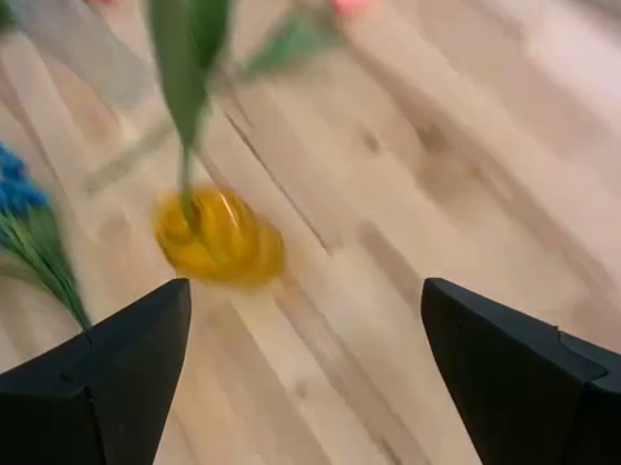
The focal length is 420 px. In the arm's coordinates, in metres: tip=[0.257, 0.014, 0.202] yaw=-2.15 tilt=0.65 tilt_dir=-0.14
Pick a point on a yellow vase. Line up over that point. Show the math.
Yellow vase: at (229, 252)
Spot straight below the gripper: (380, 316)
Offset right in the image ≈ -0.082 m
Offset up in the image ≈ 0.037 m
Image right, in the arm's axes = (cos(yaw), sin(yaw)) = (cos(-2.15), sin(-2.15)) = (-0.547, -0.837)
Image up, in the arm's axes = (-sin(yaw), cos(yaw)) = (0.837, -0.547)
Move = offset right * image right + offset up * image up = -0.082 * (-0.547, -0.837) + 0.037 * (0.837, -0.547) = (0.076, 0.048) m
New position = tip + move = (0.257, 0.014) + (0.076, 0.048) = (0.333, 0.062) m
Distance to move = sqrt(0.076^2 + 0.048^2) = 0.090 m
Lined up before moving (within 0.02 m)? 0.090 >= 0.02, so no
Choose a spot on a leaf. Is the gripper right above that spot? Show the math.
Leaf: at (303, 34)
Spot straight below the gripper: (380, 316)
Offset right in the image ≈ -0.057 m
Offset up in the image ≈ 0.255 m
Image right, in the arm's axes = (cos(yaw), sin(yaw)) = (cos(-2.15), sin(-2.15)) = (-0.547, -0.837)
Image up, in the arm's axes = (-sin(yaw), cos(yaw)) = (0.837, -0.547)
Move = offset right * image right + offset up * image up = -0.057 * (-0.547, -0.837) + 0.255 * (0.837, -0.547) = (0.245, -0.092) m
New position = tip + move = (0.257, 0.014) + (0.245, -0.092) = (0.502, -0.078) m
Distance to move = sqrt(0.245^2 + (-0.092)^2) = 0.262 m
Lined up (within 0.02 m)? 0.262 >= 0.02, so no
